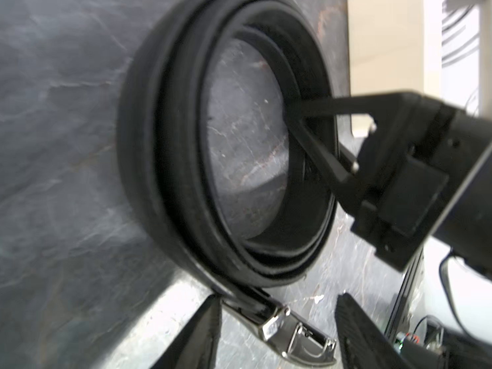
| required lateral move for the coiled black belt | Left. |
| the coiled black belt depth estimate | 9 centimetres. |
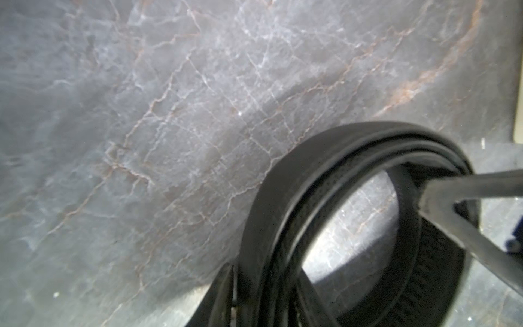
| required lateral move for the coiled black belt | Right. |
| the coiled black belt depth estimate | 13 centimetres. |
